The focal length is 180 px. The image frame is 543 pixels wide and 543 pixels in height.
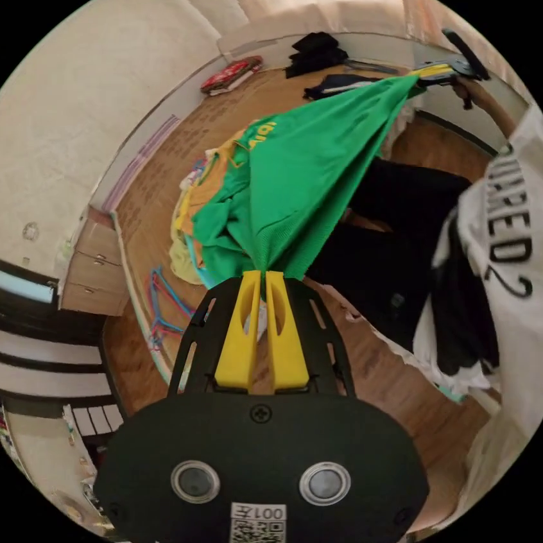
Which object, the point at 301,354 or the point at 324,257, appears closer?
the point at 301,354

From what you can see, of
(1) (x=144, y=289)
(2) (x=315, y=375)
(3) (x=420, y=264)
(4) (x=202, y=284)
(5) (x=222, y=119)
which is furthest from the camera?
(5) (x=222, y=119)

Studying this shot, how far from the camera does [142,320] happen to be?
0.709m

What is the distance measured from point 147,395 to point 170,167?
7.006ft

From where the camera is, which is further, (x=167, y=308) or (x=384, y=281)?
(x=167, y=308)

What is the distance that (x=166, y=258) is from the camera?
2.386 feet

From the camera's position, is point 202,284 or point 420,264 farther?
point 202,284

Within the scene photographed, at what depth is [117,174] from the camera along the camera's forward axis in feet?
4.187

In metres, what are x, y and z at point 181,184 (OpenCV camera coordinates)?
(-0.448, -0.440, 0.780)

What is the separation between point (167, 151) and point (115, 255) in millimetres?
1134

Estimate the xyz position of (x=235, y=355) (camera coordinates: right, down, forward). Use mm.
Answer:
(-15, 35, 69)

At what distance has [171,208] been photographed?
0.837m

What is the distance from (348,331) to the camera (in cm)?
84.2

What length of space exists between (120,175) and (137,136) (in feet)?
1.452

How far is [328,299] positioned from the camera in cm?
90.5

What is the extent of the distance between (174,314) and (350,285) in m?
0.611

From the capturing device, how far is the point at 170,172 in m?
1.002

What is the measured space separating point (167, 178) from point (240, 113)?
63.7cm

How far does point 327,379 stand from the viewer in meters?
0.061

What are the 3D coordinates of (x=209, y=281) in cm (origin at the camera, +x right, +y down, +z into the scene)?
(-18.2, 2.9, 50.9)

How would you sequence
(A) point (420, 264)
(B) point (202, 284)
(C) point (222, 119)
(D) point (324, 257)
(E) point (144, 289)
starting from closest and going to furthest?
(A) point (420, 264) → (D) point (324, 257) → (B) point (202, 284) → (E) point (144, 289) → (C) point (222, 119)

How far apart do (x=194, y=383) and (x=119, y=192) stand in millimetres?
2204

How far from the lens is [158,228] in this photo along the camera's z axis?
838mm
